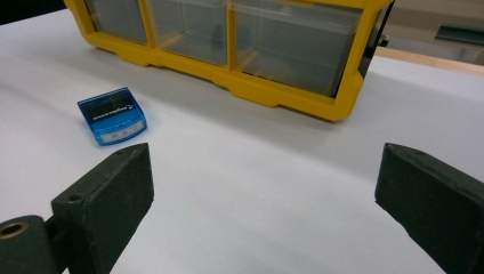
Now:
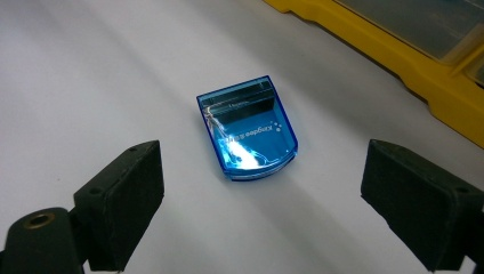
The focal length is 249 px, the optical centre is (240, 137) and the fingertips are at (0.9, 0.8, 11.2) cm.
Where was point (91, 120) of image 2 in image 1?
out of view
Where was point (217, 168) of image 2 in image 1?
[94, 142]
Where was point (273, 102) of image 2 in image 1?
[128, 98]
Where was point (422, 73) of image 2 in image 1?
[217, 73]
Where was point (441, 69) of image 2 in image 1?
[225, 69]
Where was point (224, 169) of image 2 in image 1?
[98, 141]
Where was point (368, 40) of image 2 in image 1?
[189, 66]
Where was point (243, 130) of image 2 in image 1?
[108, 112]
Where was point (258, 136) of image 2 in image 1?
[117, 112]
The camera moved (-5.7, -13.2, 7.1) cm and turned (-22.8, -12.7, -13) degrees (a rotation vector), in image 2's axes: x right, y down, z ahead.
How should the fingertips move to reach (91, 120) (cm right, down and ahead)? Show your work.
In image 1: out of view, so can't triangulate
Estimated depth ≈ 17.7 cm
Right of the camera = (x - centre x) * depth / focal length = (91 - 240) * 17.7 / 249 = -10.6 cm
Down from the camera = (y - centre y) * depth / focal length = (120 - 137) * 17.7 / 249 = -1.2 cm
From the fingertips = (right, down, depth) - fingertips = (-10.6, -1.2, 17.7) - (0.9, 0.8, 11.2) = (-11.5, -2.0, 6.5) cm
If I closed now, would that point be between the fingertips? no
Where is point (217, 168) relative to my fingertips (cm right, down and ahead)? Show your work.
In image 1: (94, 142)
Lens distortion: small
Corrected for the turn = (94, 142) rotated by (22.8, 12.7, 13) degrees = (165, 15)
Parallax in y = 15 - 168 = -153 px
Pixels from centre = 15 - 137 = -122 px
Depth = (focal length * move down - pixels from centre * move ahead) / parallax = (249 * (-13.2) - (-122) * 7.1) / (-153) = (-3286.8 - (-866.2)) / (-153) = -2420.6 / (-153) = 15.8 cm
Right of the camera = (x - centre x) * depth / focal length = (217 - 240) * 15.8 / 249 = -1.5 cm
Down from the camera = (y - centre y) * depth / focal length = (168 - 137) * 15.8 / 249 = 2.0 cm
From the fingertips = (right, down, depth) - fingertips = (-1.5, 2.0, 15.8) - (0.9, 0.8, 11.2) = (-2.4, 1.2, 4.6) cm
If I closed now, would that point be between the fingertips? no
